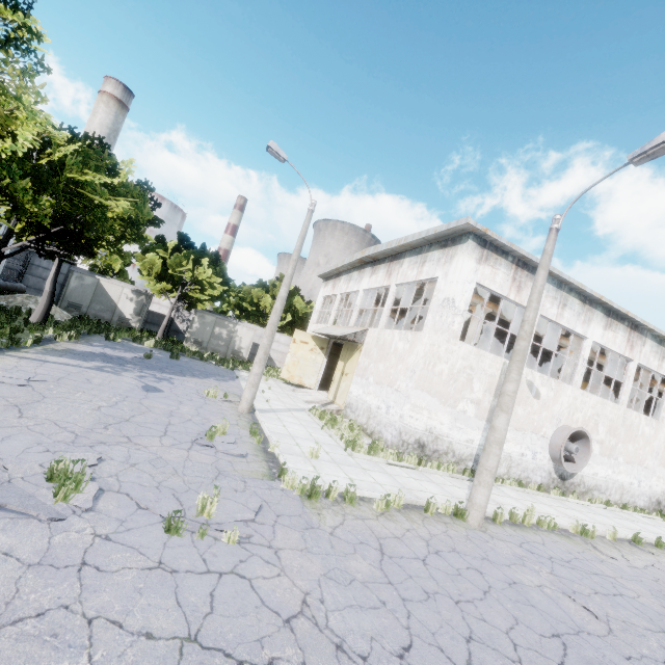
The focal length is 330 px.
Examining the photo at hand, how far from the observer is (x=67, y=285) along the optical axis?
2486 cm

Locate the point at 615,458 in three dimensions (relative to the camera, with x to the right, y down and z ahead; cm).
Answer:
(1549, 691, 1819)

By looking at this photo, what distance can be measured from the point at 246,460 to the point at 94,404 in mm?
4381

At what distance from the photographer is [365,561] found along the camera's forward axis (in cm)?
565

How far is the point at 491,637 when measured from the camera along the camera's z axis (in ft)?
15.7

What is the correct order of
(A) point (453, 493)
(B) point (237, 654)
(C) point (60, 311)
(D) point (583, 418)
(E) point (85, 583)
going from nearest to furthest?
(B) point (237, 654), (E) point (85, 583), (A) point (453, 493), (D) point (583, 418), (C) point (60, 311)

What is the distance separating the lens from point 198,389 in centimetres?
1418

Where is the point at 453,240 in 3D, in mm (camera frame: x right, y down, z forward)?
(5410, -4110, 14859)

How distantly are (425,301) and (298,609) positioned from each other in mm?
25873

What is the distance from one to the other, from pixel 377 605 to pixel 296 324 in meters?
32.6

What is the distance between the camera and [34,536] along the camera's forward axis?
13.1 ft

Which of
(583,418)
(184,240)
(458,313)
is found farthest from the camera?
(184,240)

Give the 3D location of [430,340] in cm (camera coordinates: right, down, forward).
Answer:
(416, 33, 1409)

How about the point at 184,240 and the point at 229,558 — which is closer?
the point at 229,558

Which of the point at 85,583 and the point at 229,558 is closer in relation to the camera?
the point at 85,583

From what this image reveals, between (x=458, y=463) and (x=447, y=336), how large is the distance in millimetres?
5569

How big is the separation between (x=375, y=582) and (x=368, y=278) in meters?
18.4

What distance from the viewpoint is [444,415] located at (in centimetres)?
1390

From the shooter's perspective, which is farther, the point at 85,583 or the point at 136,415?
the point at 136,415

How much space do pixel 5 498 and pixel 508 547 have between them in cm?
993

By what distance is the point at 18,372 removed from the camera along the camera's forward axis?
9.37 m

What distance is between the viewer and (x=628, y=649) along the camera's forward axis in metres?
5.55

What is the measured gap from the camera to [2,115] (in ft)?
27.6
